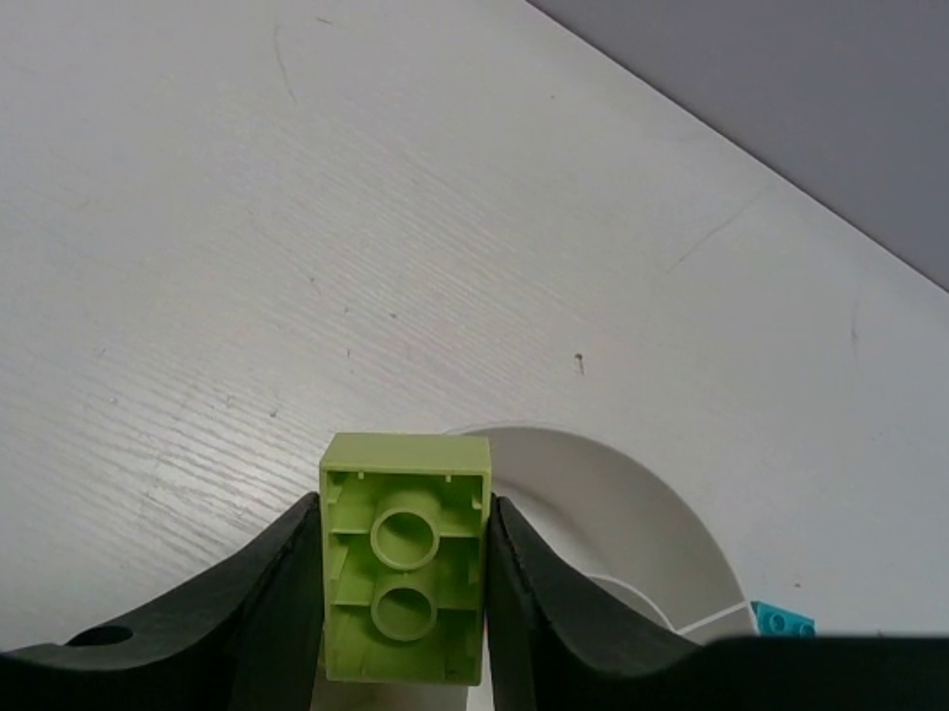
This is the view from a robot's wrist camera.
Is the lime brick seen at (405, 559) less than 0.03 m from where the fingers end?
yes
